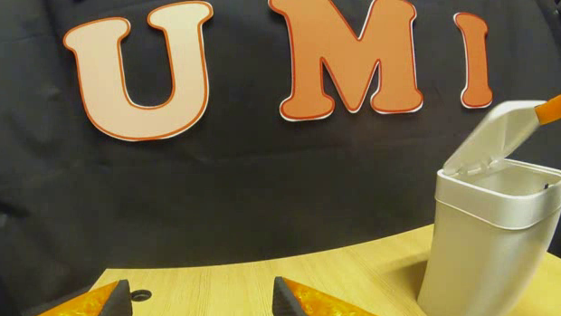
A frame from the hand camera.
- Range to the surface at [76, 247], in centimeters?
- 50.7 centimeters from the camera.
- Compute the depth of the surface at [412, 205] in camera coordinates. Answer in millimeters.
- About 709 millimeters from the camera.
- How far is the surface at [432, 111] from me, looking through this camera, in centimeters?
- Maybe 64.4 centimeters.
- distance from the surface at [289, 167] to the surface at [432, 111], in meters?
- Best guess: 0.397 meters.
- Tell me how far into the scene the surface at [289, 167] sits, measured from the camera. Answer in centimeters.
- 59.9 centimeters.
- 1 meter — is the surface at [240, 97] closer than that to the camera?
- yes
